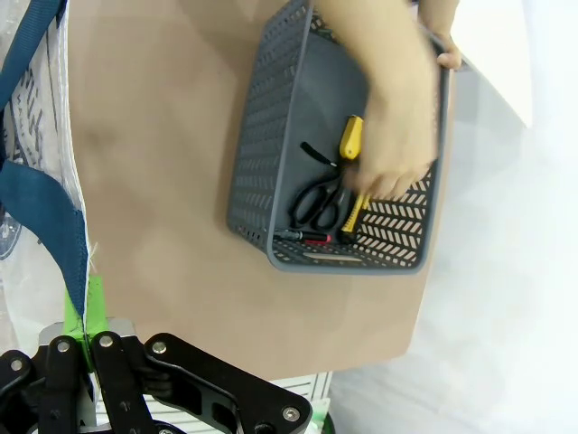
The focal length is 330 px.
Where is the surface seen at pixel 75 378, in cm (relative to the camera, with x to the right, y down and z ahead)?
(-6.1, 4.4, 7.2)

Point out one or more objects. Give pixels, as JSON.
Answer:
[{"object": "pen", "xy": [302, 237]}]

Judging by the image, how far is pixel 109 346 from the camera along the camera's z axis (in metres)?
0.086

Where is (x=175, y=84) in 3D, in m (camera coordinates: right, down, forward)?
(-0.135, -0.165, 0.349)

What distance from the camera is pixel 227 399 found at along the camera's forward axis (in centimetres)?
8.2

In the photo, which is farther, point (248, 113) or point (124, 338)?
point (248, 113)

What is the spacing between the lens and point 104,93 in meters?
0.348

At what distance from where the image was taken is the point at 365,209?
0.416 metres

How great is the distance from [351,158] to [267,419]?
13.52 inches

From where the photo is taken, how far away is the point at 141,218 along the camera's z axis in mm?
369

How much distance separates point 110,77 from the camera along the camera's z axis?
34.5cm

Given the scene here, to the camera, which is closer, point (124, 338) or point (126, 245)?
point (124, 338)

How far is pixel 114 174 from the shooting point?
14.22 inches

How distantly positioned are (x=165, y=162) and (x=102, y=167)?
0.293 feet

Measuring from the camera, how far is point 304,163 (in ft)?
1.267

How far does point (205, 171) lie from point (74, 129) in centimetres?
19.7

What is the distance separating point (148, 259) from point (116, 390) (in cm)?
33.0
